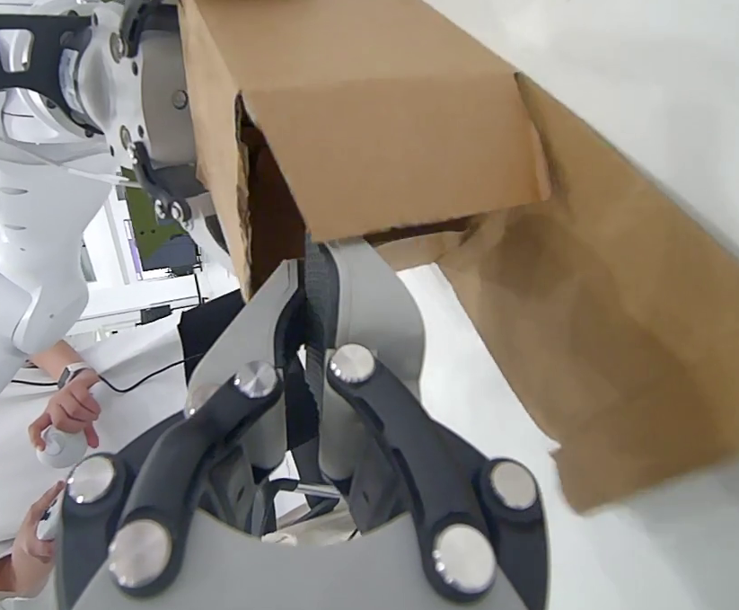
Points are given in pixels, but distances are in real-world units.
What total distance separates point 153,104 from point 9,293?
375 millimetres

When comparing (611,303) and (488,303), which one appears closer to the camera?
(611,303)

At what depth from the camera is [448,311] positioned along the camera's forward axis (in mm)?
178

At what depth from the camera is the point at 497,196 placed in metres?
0.11

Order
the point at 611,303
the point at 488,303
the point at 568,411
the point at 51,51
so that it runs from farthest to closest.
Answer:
the point at 51,51
the point at 488,303
the point at 568,411
the point at 611,303

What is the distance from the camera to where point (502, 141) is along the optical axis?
0.11 metres

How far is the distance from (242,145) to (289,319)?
47mm

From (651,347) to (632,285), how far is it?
0.57 inches

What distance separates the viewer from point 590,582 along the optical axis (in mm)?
143

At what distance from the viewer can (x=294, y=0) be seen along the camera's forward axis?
11.8cm

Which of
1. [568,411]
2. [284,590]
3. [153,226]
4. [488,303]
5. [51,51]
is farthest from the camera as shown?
[153,226]

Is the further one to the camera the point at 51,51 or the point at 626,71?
the point at 51,51

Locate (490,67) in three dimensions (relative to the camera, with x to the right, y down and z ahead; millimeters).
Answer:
(33, -64, 110)

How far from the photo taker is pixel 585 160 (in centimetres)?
10.3

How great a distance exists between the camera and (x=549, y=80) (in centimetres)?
10.5

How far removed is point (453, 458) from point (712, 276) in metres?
0.06

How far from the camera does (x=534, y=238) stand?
12.4 centimetres

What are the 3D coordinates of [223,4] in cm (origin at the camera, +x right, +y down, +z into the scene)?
(-4.2, -8.7, 10.9)

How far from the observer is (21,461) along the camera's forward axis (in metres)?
0.64

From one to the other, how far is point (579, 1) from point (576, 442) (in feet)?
0.38

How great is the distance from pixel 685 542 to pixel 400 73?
0.13 meters

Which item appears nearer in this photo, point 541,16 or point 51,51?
point 541,16

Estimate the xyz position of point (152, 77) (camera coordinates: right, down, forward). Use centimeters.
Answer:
(-8.5, -8.9, 14.9)
